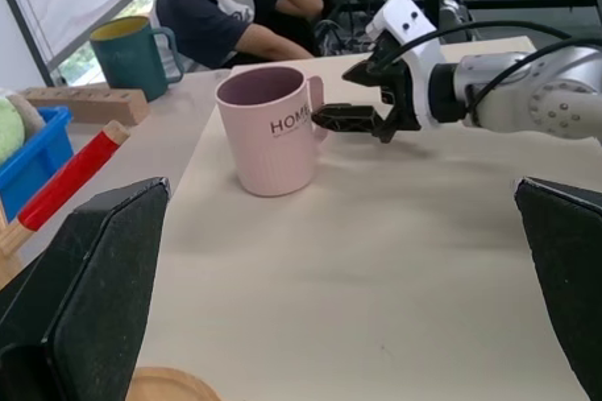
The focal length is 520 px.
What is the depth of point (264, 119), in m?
0.425
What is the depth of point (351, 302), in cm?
35.9
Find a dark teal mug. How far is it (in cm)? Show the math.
Position in the image: (123, 42)
Endpoints: (103, 71), (175, 43)
Size in the image = sqrt((175 - 103)^2 + (71 - 43)^2) = 77 px
Actual size ≈ 10.4 cm
Depth = focal length * actual size / size in the image = 520 * 10.4 / 77 = 70.2 cm
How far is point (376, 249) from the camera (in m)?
0.395
